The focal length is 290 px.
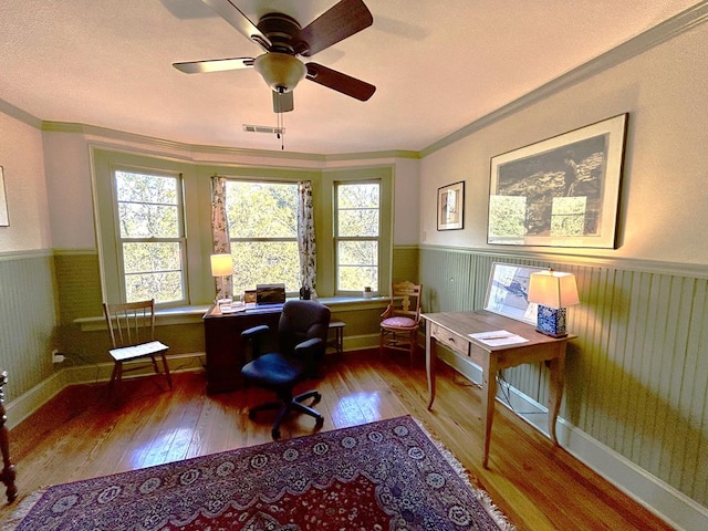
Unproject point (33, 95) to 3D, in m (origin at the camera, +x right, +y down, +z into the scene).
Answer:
(-2.30, -1.22, 2.12)

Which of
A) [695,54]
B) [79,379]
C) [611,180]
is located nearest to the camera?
[695,54]

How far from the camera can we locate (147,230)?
10.4ft

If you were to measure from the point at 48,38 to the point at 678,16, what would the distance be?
3089 millimetres

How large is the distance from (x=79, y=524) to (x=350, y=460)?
1417 millimetres

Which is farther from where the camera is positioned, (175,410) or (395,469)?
(175,410)

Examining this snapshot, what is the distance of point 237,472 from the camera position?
5.90 ft

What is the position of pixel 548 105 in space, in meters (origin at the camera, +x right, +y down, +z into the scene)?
(1.36, -1.12, 2.05)

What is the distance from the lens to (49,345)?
2670 millimetres

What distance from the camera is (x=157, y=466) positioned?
6.07ft

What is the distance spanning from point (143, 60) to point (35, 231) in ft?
6.42

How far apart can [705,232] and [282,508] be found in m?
2.47

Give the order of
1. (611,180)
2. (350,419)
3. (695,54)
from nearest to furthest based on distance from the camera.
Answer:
(695,54) < (611,180) < (350,419)

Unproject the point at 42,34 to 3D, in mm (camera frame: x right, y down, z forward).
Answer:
(-1583, -1172, 1496)

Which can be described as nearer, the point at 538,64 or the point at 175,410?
the point at 538,64

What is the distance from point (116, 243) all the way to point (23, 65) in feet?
5.33

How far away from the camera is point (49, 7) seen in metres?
1.33

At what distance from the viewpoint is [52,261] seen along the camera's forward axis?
8.96 ft

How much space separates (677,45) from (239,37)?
2.17m

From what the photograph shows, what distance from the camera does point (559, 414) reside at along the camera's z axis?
206 centimetres

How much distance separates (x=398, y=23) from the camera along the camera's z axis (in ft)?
4.75

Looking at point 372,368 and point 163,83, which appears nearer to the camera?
point 163,83

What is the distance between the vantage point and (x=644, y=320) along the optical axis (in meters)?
1.59
